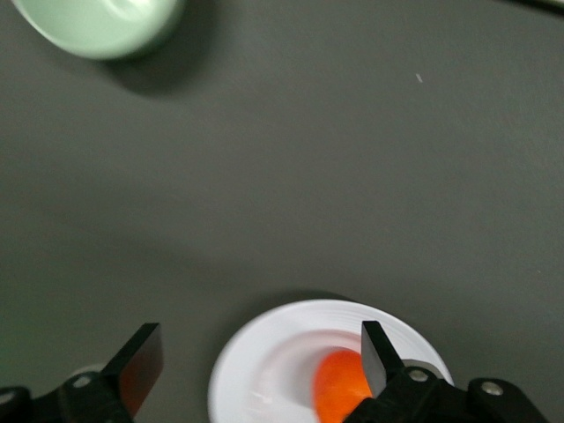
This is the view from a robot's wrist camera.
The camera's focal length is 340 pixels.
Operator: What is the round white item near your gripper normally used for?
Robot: Serving or holding food.
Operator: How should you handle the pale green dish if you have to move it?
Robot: Grip it gently by the rim and keep it level.
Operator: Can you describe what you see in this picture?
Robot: A dark grey surface holds a white plate with a rounded orange object on it and part of a pale green dish, with black gripper fingers at the bottom of the view.
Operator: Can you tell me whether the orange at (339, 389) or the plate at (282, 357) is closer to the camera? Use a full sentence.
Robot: Comparing the orange at (339, 389) and the plate at (282, 357), the smaller distance from the camera belongs to the orange.
